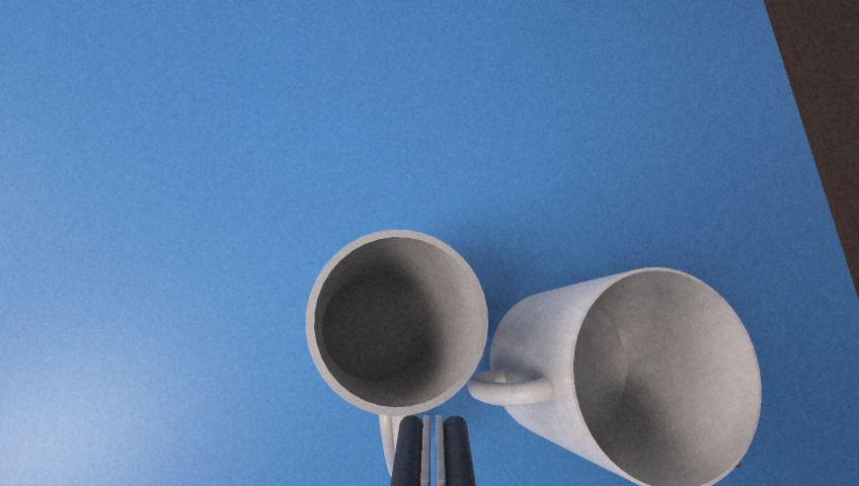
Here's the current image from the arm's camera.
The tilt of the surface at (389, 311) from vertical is 90°.
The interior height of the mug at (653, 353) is 9.2 cm.
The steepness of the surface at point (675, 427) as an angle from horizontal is 89°.
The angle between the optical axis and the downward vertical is 17°.
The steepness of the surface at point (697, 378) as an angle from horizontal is 90°.
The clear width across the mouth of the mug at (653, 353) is 9.0 cm.
